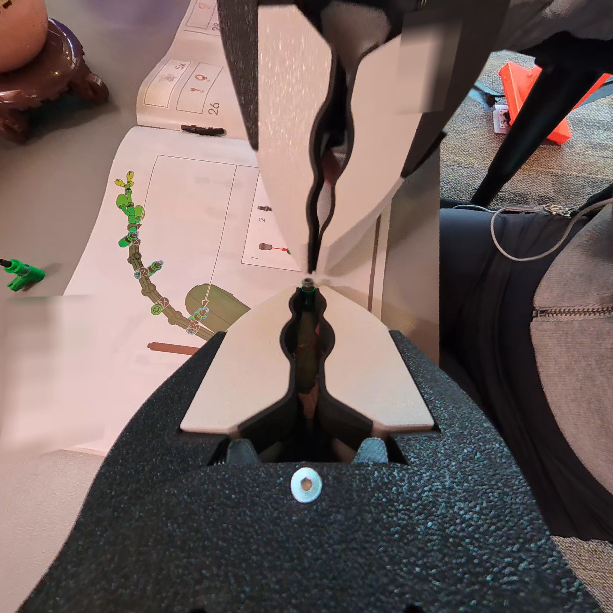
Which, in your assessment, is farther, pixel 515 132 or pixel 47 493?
pixel 515 132

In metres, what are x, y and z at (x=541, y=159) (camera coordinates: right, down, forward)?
(0.963, -0.603, 1.056)

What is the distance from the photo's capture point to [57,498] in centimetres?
12.0

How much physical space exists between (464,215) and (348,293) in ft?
0.843

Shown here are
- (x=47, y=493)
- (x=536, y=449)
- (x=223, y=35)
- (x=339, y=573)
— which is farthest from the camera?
(x=536, y=449)

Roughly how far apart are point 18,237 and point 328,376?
205 millimetres

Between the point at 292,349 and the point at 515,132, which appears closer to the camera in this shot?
the point at 292,349

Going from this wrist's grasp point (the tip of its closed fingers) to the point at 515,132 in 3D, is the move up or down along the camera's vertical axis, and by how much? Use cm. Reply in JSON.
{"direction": "up", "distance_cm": 21.9}

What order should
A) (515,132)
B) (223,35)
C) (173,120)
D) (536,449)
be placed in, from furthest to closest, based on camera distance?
1. (515,132)
2. (536,449)
3. (173,120)
4. (223,35)

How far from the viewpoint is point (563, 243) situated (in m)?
0.236

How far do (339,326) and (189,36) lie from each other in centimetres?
26.5

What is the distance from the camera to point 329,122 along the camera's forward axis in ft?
0.357

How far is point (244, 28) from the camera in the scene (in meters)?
0.087

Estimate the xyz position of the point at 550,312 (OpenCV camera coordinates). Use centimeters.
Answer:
(19.1, 0.4, 20.1)

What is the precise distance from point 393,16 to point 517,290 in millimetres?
241

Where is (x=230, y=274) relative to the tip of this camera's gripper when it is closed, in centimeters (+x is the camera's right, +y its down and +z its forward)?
(-4.5, -1.0, 0.7)

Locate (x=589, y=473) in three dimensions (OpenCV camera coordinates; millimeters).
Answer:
(217, 128, 197)

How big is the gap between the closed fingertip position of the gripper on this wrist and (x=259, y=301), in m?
0.028

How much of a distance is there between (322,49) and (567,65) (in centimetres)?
32.5

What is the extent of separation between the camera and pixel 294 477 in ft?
0.168

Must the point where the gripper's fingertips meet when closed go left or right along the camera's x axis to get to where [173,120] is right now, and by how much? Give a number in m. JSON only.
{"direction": "left", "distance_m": 0.092}

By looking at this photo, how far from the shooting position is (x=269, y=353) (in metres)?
0.086

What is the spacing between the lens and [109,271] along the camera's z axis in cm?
15.0

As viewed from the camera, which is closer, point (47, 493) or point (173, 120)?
point (47, 493)

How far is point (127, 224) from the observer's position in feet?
0.519

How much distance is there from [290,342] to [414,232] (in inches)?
4.45

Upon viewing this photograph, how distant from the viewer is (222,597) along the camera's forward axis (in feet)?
0.124
